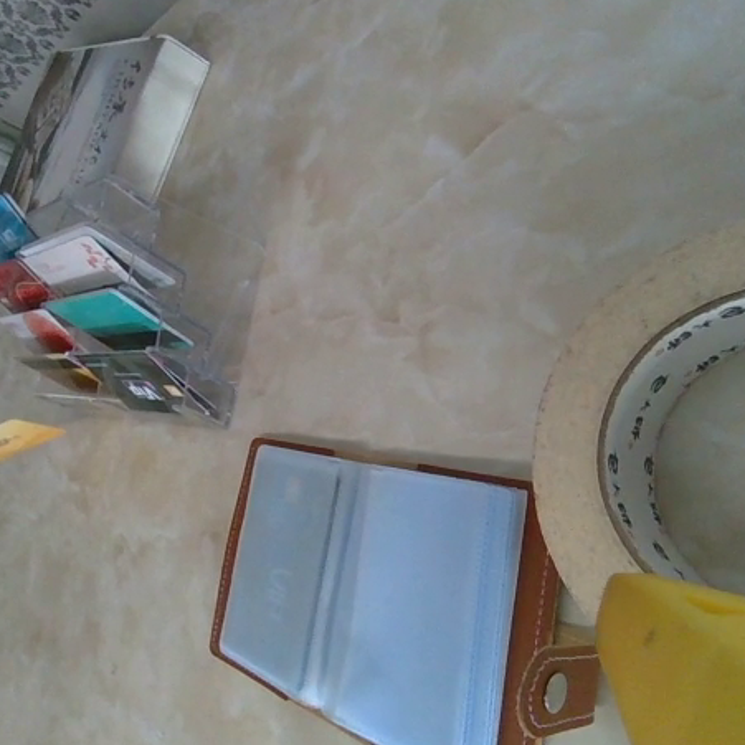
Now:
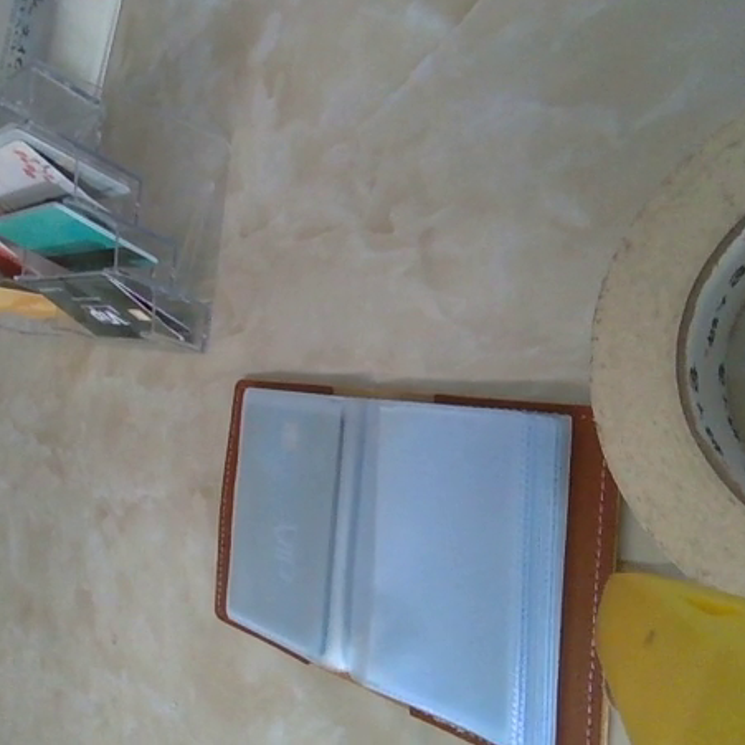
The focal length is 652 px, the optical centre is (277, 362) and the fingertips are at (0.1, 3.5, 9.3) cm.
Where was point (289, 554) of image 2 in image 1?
[281, 596]
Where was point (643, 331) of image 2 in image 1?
[575, 420]
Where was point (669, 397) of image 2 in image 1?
[590, 475]
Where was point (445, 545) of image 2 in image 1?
[413, 597]
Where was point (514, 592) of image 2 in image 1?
[467, 642]
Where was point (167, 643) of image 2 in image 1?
[162, 675]
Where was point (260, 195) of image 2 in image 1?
[291, 279]
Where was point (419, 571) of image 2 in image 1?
[390, 618]
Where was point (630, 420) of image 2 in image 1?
[559, 492]
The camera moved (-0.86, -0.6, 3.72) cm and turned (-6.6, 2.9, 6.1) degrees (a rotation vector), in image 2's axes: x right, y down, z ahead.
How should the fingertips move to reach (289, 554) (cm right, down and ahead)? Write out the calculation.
In image 1: (281, 596)
Lens distortion: small
Without the rotation = (281, 596) rotated by (6.6, -2.9, -6.1) degrees = (269, 514)
Shift in y = 514 - 554 = -40 px
Pixels from centre = 514 - 362 = 152 px
Depth = (focal length · move down - pixels from centre · move ahead) / shift = (652 · (-0.6) - 152 · 3.72) / (-40) = (-391.2 - 565.44) / (-40) = -956.64 / (-40) = 23.9 cm
Right of the camera = (x - centre x) · depth / focal length = (289 - 277) · 23.9 / 652 = 0.4 cm
Down from the camera = (y - centre y) · depth / focal length = (554 - 362) · 23.9 / 652 = 7.0 cm
From the fingertips = (right, down, depth) - fingertips = (0.4, 7.0, 23.9) - (0.1, 3.5, 9.3) = (0.3, 3.5, 14.6) cm
Would the fingertips close on that exact spot? no
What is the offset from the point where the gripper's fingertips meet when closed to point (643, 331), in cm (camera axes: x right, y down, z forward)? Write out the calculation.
In image 1: (575, 420)
Lens distortion: small
Without the rotation = (575, 420) rotated by (6.6, -2.9, -6.1) degrees = (536, 315)
Shift in x = 536 - 643 = -107 px
Pixels from centre = 536 - 277 = 259 px
Depth = (focal length · move right - pixels from centre · move ahead) / shift = (652 · (-0.86) - 259 · 3.72) / (-107) = (-560.72 - 963.48) / (-107) = -1524.2 / (-107) = 14.2 cm
Right of the camera = (x - centre x) · depth / focal length = (643 - 277) · 14.2 / 652 = 8.0 cm
Down from the camera = (y - centre y) · depth / focal length = (331 - 362) · 14.2 / 652 = -0.7 cm
From the fingertips = (right, down, depth) - fingertips = (8.0, -0.7, 14.2) - (0.1, 3.5, 9.3) = (7.9, -4.2, 4.9) cm
Would the fingertips close on that exact spot? no
